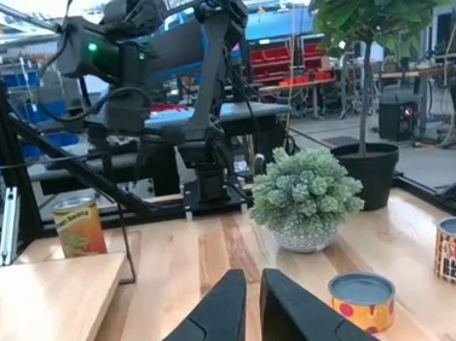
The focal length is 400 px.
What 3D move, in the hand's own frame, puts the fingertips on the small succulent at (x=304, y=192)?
0.097m right, 0.084m down and 0.368m forward

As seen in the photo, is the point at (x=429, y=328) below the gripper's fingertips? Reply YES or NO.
YES

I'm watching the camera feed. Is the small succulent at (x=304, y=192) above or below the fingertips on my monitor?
above

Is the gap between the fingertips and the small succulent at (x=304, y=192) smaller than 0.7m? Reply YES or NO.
YES

